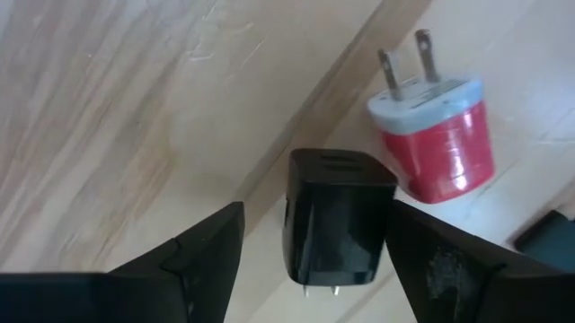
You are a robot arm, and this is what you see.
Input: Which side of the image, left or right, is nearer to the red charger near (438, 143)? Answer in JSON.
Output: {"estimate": "right"}
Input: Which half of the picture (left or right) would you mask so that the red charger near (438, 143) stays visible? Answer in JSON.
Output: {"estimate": "left"}
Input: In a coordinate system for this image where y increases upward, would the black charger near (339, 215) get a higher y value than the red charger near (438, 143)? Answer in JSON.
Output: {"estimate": "no"}
